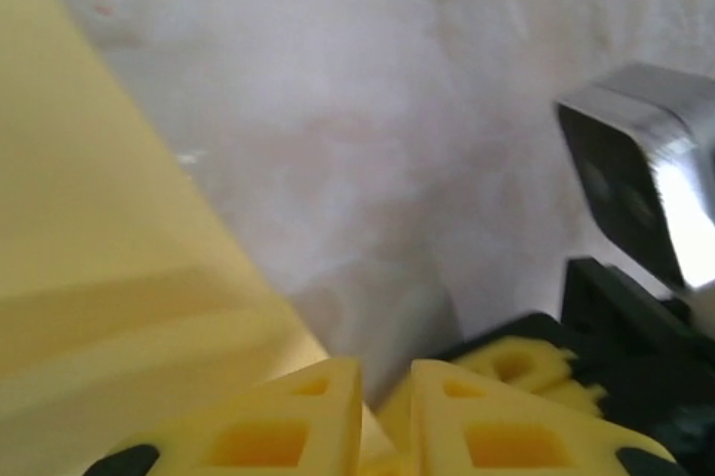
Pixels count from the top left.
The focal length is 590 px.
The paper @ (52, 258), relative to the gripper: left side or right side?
left

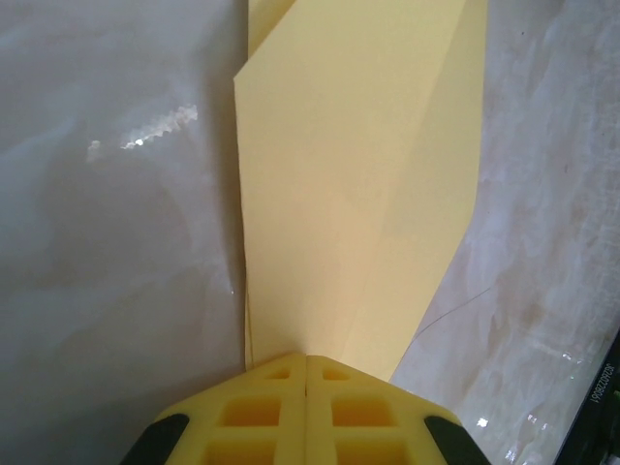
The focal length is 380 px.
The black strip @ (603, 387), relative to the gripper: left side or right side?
right

